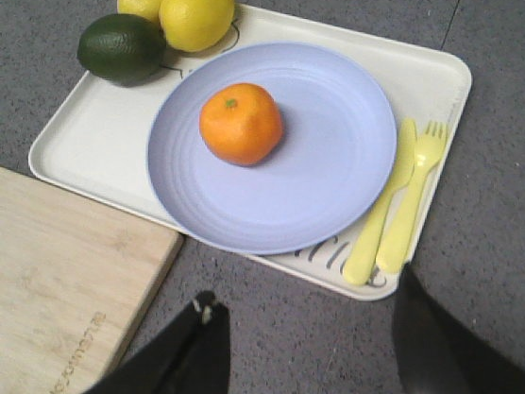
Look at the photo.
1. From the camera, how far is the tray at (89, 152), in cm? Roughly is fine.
around 47cm
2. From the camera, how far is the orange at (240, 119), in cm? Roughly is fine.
around 39cm
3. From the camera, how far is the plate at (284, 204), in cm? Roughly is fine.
around 43cm
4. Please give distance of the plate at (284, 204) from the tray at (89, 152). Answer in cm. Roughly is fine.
around 21cm
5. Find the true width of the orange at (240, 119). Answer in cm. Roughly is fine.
around 7cm
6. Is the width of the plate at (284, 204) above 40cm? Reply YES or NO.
NO
